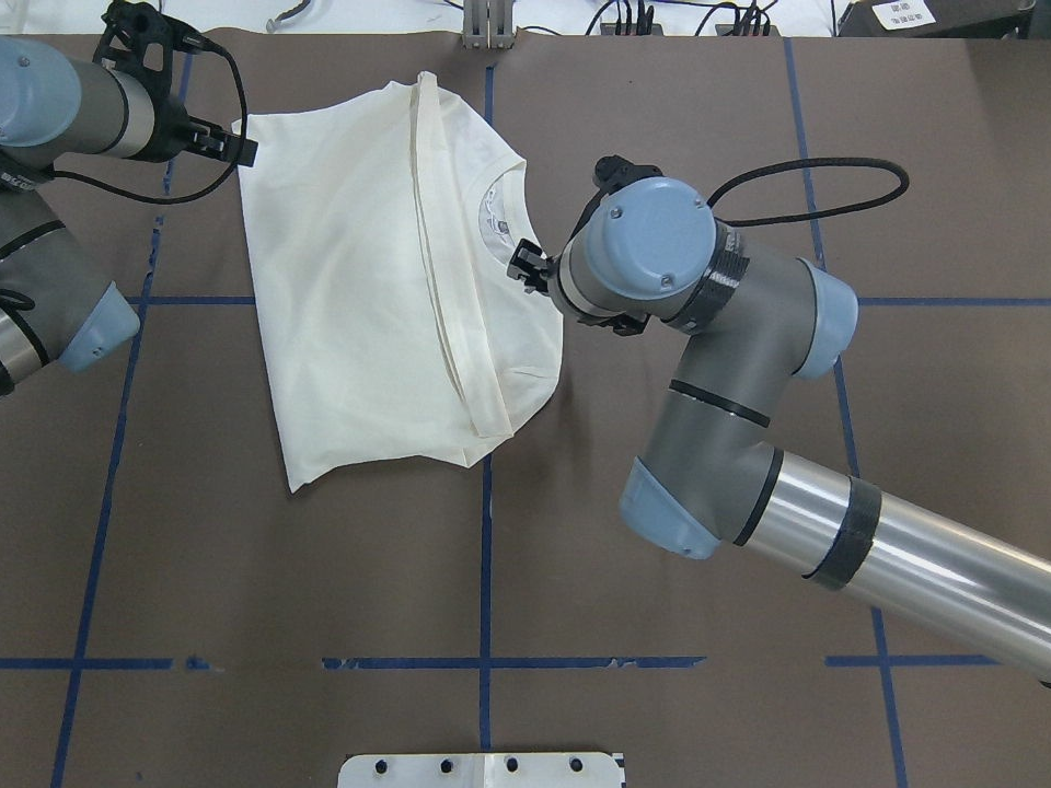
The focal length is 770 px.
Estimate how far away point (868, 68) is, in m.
1.03
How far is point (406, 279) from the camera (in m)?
0.90
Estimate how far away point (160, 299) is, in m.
0.89
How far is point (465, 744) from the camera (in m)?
0.73
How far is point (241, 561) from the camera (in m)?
0.79
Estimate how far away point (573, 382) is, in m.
0.86
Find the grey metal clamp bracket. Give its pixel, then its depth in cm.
(486, 24), 99.0 cm
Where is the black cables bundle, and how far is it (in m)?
(751, 16), 1.127 m
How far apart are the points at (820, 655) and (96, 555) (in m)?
0.74
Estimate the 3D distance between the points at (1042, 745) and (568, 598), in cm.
47.2
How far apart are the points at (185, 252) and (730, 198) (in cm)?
66.8
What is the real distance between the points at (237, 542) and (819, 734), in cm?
60.9
